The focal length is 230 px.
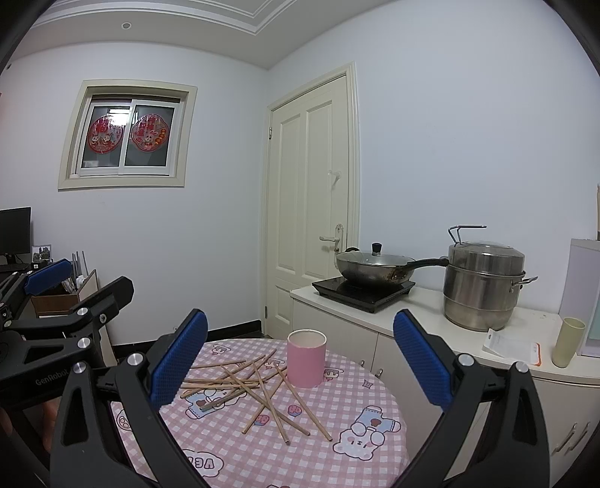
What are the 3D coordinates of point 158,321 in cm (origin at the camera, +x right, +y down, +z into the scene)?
(-107.8, 59.0, 148.1)

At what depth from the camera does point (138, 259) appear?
137.0cm

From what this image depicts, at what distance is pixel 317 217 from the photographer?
1.459 m

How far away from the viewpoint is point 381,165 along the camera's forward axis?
1.078m

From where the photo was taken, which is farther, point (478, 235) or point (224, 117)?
point (224, 117)

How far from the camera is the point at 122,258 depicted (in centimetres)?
129.1

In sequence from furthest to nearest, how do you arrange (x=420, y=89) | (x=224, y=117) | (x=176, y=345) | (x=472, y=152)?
(x=224, y=117) → (x=420, y=89) → (x=472, y=152) → (x=176, y=345)

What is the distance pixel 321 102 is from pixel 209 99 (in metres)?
0.931

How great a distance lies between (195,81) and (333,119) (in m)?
1.216

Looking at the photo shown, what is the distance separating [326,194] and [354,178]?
0.747ft

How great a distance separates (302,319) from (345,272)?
237 mm

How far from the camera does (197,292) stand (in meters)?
1.680

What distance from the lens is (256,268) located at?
199.5 cm

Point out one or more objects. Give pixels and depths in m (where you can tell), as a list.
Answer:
- pale green cup [568, 341]
- lidded wok [375, 266]: 0.733 m
- steel steamer pot [482, 285]: 0.475 m
- white counter [431, 323]: 0.582 m

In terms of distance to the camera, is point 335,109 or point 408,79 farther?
point 335,109

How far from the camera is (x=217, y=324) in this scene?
1802 millimetres

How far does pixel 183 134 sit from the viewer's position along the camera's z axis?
1474 millimetres

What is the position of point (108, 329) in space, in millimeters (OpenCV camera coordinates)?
(-1418, 633, 1204)
